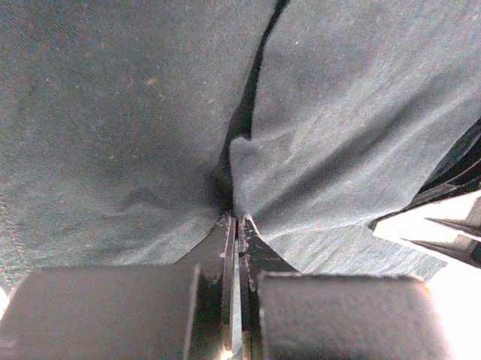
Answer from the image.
Tool tip moves 2.1 centimeters along its heading. Still short of the black fabric located at [354, 150] afterwards? True or false?
=> True.
The gripper needs to line up with the black fabric located at [354, 150]; what side-to-side move does that take, in centimeters?
=> My estimate is 6.7 centimeters to the right.
